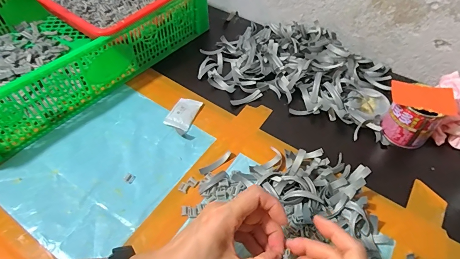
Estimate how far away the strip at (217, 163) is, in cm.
42.7
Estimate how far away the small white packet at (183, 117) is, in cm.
48.6
